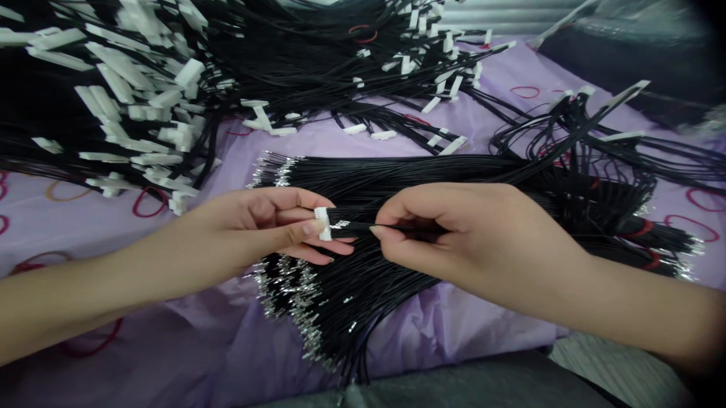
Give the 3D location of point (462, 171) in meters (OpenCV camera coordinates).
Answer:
(0.098, -0.043, 0.187)

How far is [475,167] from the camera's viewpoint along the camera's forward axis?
0.185m

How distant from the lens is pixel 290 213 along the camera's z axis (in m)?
0.126

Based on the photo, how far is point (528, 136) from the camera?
205 millimetres

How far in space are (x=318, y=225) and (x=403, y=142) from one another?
179 millimetres

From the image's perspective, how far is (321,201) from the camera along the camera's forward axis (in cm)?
13.1

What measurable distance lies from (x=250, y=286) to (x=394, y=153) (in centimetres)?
22.1

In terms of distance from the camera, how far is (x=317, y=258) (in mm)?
127

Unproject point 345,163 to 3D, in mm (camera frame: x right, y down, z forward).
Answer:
(-19, -59, 193)

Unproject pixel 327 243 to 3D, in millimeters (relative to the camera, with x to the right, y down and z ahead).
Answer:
(-27, 39, 134)

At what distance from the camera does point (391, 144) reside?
0.225 metres

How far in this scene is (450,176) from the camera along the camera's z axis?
0.621 ft

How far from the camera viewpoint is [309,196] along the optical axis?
129mm

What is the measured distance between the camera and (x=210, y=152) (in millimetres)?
181
